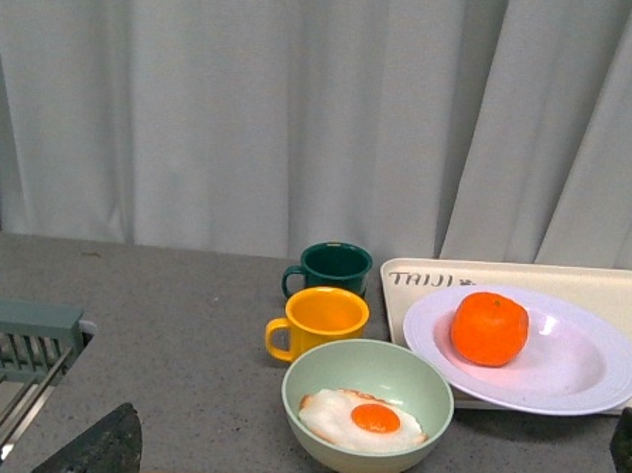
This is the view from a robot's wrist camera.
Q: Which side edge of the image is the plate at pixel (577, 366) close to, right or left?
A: right
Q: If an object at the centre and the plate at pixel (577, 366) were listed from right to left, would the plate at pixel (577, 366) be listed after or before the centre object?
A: before
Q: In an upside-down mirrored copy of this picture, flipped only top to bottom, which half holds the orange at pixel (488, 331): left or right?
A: right
